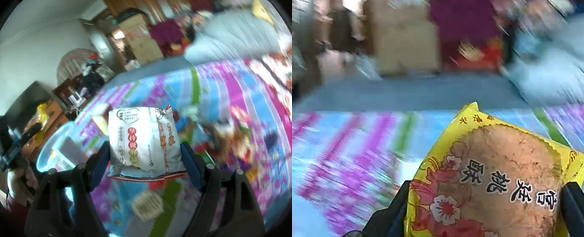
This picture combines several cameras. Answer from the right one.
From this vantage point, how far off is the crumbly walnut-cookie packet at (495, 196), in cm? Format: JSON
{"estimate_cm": 9.3}
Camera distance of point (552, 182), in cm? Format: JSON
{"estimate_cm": 9.7}
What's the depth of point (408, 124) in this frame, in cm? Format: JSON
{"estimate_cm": 86.1}
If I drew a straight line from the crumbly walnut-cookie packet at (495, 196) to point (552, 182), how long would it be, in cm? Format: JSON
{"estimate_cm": 2.6}
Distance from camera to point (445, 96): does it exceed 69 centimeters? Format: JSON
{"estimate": true}
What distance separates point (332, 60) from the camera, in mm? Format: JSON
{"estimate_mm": 3779}
